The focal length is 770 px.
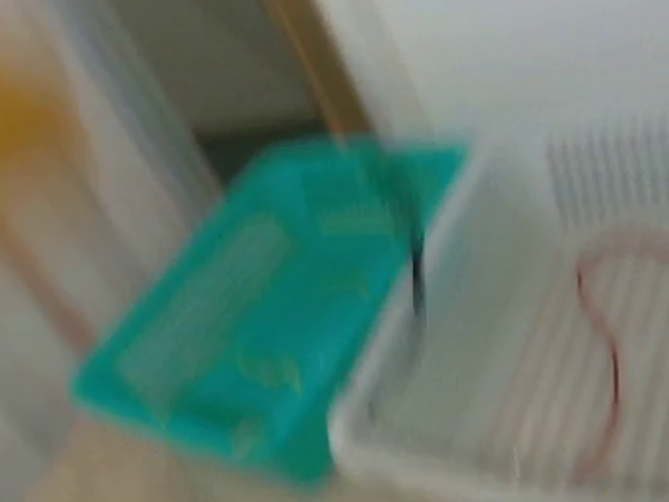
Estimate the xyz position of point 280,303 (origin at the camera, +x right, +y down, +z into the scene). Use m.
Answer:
(-0.057, 0.054, 0.788)

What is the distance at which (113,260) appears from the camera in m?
0.90

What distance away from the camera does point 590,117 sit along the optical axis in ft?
2.06

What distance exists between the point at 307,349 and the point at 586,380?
25.1cm

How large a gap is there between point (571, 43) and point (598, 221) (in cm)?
16.3

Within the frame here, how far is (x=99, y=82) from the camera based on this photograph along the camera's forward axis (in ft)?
2.87

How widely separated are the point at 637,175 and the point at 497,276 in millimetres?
132

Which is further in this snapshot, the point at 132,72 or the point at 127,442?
the point at 132,72

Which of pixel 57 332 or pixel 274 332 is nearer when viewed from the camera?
pixel 274 332

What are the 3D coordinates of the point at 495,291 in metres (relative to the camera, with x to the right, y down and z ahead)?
(0.125, 0.033, 0.627)

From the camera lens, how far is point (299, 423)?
0.52m

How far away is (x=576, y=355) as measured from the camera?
1.898 feet

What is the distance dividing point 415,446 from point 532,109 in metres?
0.39

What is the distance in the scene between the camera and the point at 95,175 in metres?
0.88

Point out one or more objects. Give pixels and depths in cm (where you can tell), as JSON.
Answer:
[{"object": "red strand", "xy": [615, 378]}, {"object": "white basket", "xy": [526, 433], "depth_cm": 54.4}]

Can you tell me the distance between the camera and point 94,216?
878mm

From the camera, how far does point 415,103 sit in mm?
840

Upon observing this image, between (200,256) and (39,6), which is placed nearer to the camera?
(200,256)
